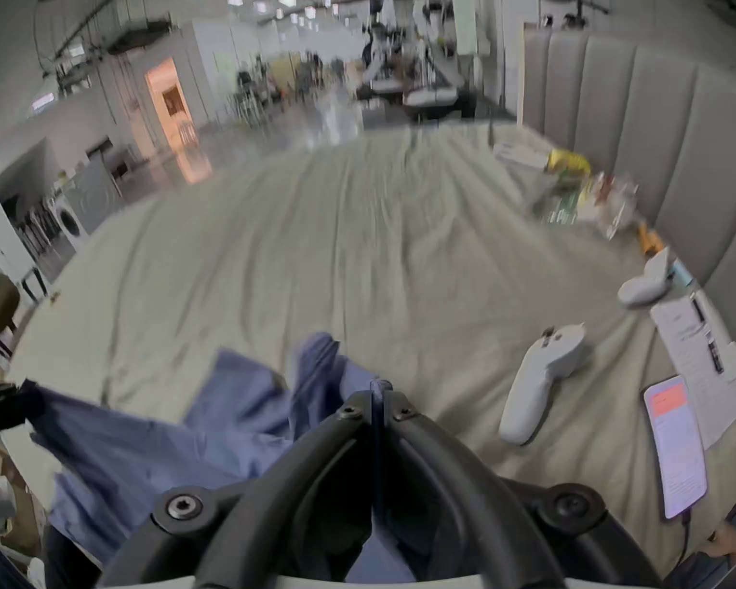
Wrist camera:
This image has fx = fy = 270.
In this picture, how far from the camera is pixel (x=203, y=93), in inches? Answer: 183 in
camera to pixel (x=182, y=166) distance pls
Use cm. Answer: 354 cm
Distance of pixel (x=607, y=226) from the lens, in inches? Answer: 13 in
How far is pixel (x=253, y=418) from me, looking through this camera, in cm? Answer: 26 cm
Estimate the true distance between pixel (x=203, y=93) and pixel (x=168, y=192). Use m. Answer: 6.64 m
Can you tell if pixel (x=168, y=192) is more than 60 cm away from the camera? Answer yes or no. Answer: yes
